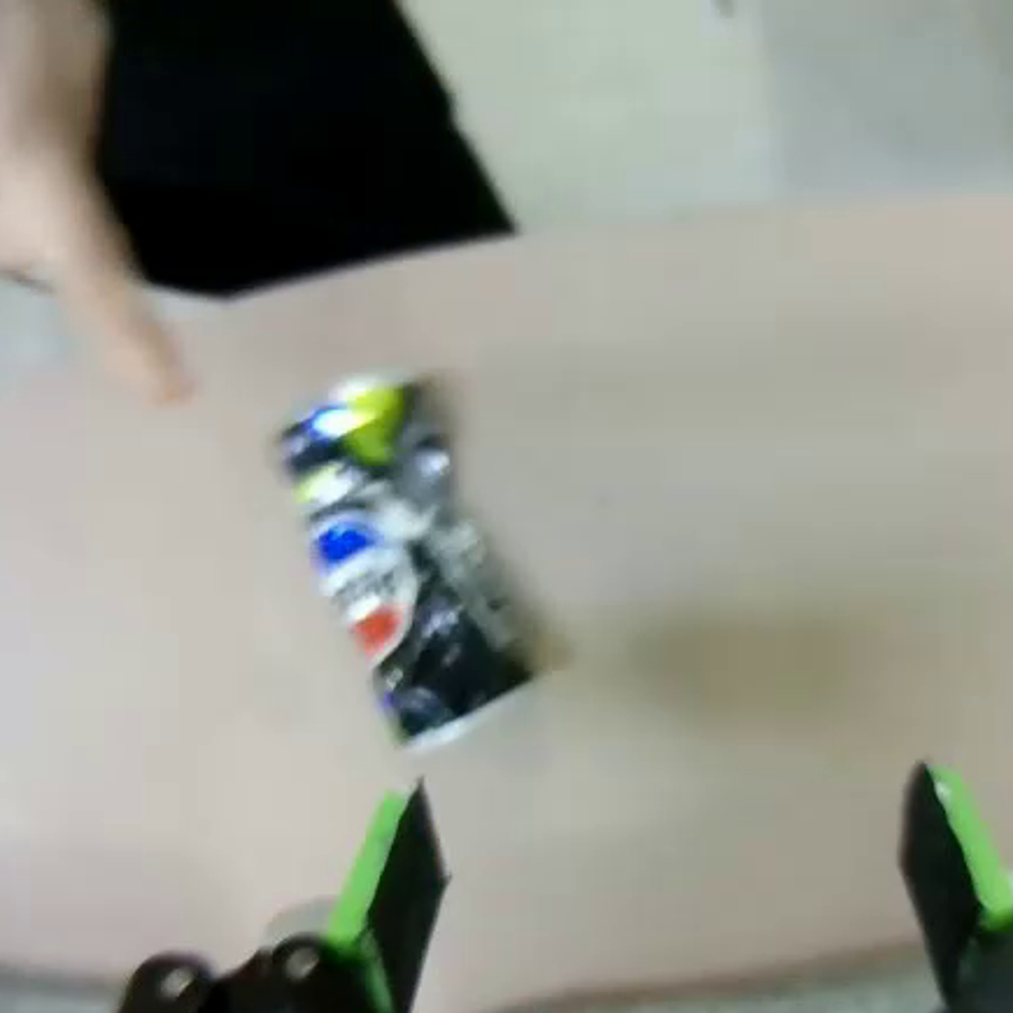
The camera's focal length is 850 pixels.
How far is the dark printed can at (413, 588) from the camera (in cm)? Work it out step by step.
Physical size ≈ 10.6 cm
Edge pixels: (335, 390), (466, 721)
Apparent size = √((466 − 335)² + (721 − 390)²) = 356 px
Distance = focal length × physical size ÷ apparent size = 850 × 10.6 ÷ 356 = 25.3 cm
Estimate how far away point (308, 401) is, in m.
0.29
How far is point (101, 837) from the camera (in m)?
0.31
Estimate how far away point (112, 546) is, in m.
0.30
